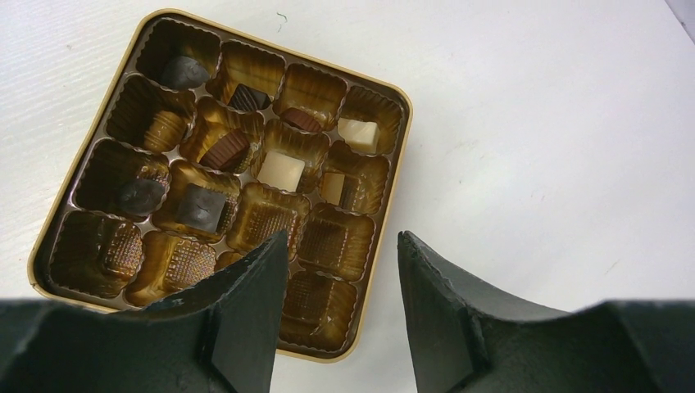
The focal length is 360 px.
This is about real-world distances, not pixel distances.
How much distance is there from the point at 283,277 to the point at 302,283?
11.9 centimetres

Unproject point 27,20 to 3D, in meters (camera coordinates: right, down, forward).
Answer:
(-0.231, -0.129, 0.256)

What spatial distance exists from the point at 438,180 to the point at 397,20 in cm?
14.9

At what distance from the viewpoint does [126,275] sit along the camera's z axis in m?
0.229

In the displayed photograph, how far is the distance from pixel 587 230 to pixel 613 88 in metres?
0.151

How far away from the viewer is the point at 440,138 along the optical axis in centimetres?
30.2

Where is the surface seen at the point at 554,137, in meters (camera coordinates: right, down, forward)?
(0.192, -0.055, 0.324)

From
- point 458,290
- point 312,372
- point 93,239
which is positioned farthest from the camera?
point 312,372

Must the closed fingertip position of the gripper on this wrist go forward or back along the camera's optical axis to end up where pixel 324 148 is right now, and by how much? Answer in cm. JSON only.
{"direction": "forward", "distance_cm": 8.1}

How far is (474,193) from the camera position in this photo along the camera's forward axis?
29.9 cm

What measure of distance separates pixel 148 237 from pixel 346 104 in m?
0.152

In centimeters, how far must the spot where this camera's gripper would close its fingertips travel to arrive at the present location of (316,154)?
10.4

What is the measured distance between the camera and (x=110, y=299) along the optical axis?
18.7cm

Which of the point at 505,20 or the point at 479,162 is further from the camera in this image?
the point at 505,20

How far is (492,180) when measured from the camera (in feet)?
0.998

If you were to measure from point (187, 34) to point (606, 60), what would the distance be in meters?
0.386

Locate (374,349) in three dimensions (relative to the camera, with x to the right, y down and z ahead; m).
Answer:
(0.022, 0.112, 0.260)

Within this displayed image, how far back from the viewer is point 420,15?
1.052 ft

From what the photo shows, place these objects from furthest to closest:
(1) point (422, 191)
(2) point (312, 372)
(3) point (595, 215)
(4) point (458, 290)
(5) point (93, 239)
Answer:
(3) point (595, 215) → (1) point (422, 191) → (2) point (312, 372) → (5) point (93, 239) → (4) point (458, 290)

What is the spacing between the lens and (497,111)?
318 mm

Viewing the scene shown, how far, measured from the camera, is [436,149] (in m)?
0.299

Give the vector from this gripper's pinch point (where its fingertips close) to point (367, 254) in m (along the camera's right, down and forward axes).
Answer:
(0.015, 0.018, 0.070)

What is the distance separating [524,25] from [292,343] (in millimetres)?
353

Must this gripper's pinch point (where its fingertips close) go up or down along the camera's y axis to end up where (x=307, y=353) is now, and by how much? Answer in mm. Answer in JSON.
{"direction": "down", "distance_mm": 72}

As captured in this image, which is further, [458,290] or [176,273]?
[176,273]

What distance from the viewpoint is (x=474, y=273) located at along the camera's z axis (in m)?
0.286
